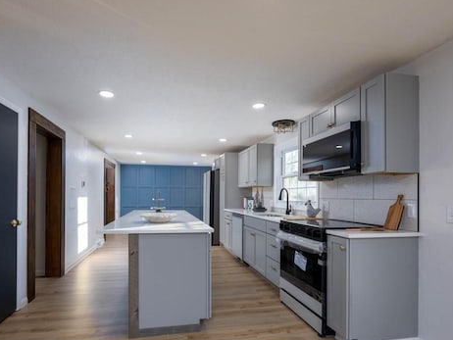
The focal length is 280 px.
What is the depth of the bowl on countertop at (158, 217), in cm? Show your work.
Opposite edges: (142, 216), (176, 215)
Actual span: about 33.8 cm
Span in the image = sqrt((176 - 142)^2 + (216 - 215)^2) = 34 px
Distance = focal length * actual span / span in the image = 280 * 33.8 / 34 = 278.4 cm
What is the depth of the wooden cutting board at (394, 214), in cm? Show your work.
Opposite edges: (401, 194), (390, 230)
Actual span: about 31.7 cm
Span in the image = sqrt((401 - 390)^2 + (230 - 194)^2) = 38 px
Distance = focal length * actual span / span in the image = 280 * 31.7 / 38 = 233.6 cm
